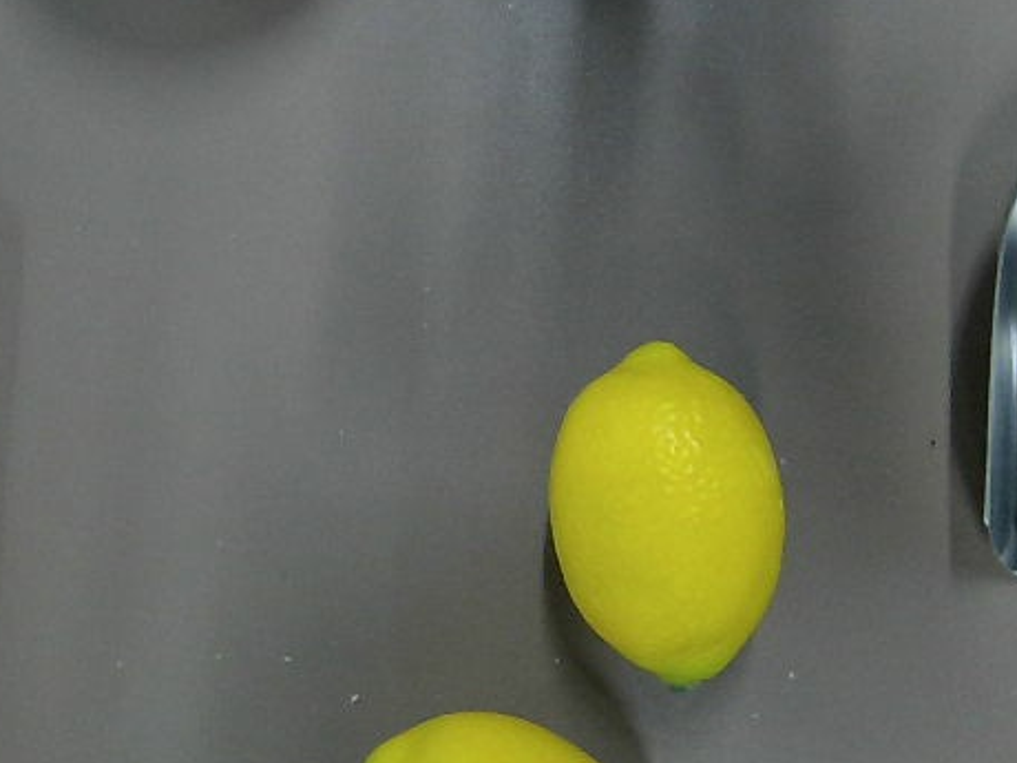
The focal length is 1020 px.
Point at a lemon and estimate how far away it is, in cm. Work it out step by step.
Position in the image: (666, 483)
Edges: (591, 623), (744, 398)
Size in the image = sqrt((744 - 591)^2 + (623 - 398)^2) = 272 px
Actual size ≈ 7.4 cm
Depth = focal length * actual size / size in the image = 1020 * 7.4 / 272 = 27.8 cm
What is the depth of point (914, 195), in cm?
33.0
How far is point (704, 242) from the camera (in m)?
0.334
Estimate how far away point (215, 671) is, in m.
0.328
